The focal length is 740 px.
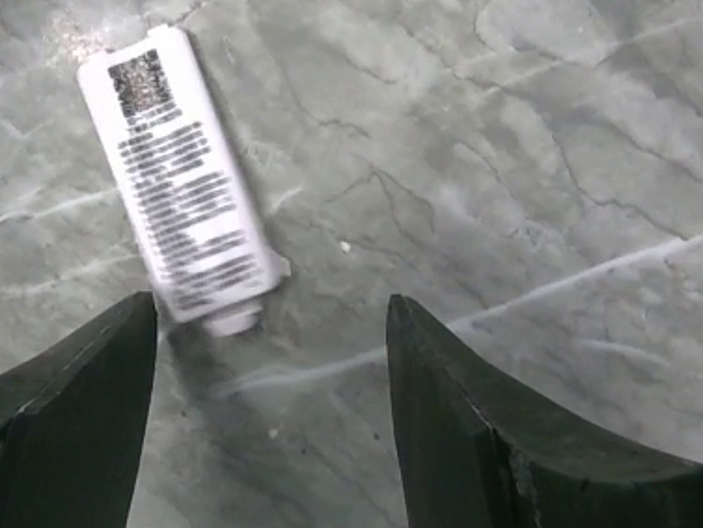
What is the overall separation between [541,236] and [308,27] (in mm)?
62

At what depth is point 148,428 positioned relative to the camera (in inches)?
6.41

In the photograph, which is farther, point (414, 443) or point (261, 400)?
point (261, 400)

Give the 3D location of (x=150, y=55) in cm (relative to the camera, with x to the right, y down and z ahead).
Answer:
(-4.1, -4.2, 14.4)

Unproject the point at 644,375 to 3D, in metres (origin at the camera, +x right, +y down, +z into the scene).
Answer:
(0.059, 0.022, 0.154)

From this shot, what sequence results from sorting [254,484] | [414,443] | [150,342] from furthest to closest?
[254,484] → [150,342] → [414,443]

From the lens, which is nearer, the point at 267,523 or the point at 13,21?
the point at 13,21

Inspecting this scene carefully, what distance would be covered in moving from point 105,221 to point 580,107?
0.099 meters

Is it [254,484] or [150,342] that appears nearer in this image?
[150,342]

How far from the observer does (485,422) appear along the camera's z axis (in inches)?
3.35

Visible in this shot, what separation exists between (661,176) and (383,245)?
5.5 cm

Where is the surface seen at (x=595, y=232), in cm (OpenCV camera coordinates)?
(4.8, -0.6, 14.8)

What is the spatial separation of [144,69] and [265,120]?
0.027 meters

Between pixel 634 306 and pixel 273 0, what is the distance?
0.307 ft

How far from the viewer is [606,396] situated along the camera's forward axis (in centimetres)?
15.5

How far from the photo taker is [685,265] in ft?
0.487

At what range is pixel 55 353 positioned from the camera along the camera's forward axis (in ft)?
0.351

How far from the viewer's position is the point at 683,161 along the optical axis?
144mm

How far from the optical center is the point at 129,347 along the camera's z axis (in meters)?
0.126

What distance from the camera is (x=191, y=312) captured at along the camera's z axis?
0.156 metres

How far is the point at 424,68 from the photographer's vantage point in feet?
0.466

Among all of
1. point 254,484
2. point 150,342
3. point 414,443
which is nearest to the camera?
point 414,443
